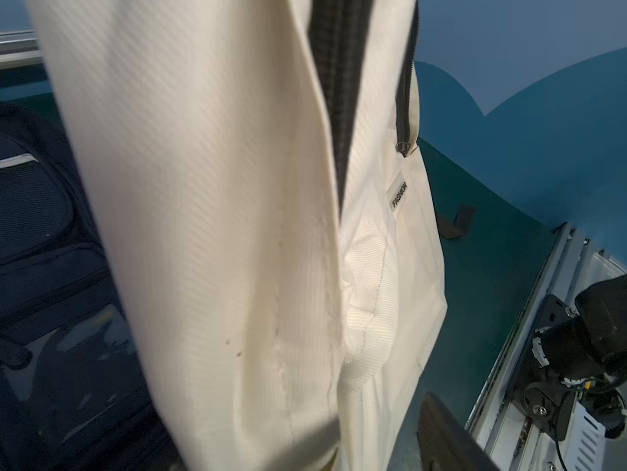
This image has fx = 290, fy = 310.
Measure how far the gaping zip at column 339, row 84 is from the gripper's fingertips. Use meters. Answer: 0.085
